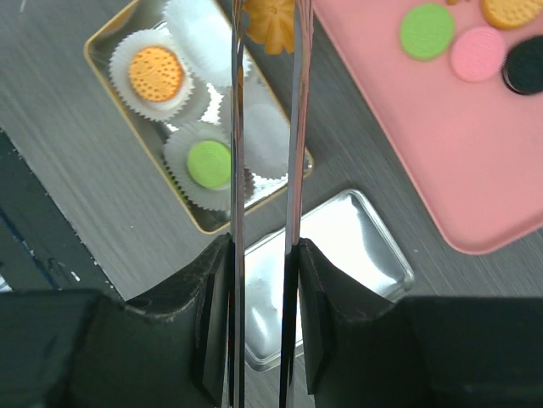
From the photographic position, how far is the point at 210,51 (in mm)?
293

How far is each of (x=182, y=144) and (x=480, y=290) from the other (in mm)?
317

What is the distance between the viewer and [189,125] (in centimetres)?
30.2

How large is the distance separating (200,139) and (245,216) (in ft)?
0.277

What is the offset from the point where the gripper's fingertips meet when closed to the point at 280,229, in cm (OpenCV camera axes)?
(1.0, 0.8, 18.0)

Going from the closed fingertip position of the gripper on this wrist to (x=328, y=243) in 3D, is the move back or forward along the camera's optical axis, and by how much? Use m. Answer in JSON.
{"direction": "forward", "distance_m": 0.177}

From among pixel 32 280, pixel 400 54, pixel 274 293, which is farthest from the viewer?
pixel 32 280

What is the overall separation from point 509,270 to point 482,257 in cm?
2.9

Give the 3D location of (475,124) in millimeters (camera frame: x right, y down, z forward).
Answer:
(180, -70, 293)

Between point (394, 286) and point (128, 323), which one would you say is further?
point (394, 286)

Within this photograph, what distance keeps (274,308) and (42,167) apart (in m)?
0.283

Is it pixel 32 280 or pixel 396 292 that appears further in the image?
pixel 32 280

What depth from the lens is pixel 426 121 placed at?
0.975 ft

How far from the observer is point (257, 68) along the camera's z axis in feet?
0.944

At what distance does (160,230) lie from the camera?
1.124 feet

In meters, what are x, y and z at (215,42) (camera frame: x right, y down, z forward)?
(-0.050, -0.142, 0.291)

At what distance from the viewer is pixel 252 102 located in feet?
0.998

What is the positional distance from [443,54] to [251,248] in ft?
0.812

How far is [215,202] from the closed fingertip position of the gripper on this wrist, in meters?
0.168

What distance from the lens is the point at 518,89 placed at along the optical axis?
0.904ft

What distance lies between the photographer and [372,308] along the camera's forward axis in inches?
1.31

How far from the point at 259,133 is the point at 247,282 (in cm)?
15.0

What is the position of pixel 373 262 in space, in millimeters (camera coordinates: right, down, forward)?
(99, 57, 325)

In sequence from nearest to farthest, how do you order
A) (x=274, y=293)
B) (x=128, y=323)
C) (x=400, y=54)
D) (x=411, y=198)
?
(x=128, y=323)
(x=400, y=54)
(x=411, y=198)
(x=274, y=293)

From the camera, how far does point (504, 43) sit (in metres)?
0.274

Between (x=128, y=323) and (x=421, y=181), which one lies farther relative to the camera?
(x=421, y=181)

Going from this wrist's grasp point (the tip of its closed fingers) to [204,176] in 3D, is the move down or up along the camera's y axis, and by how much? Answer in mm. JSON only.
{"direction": "up", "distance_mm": 44}
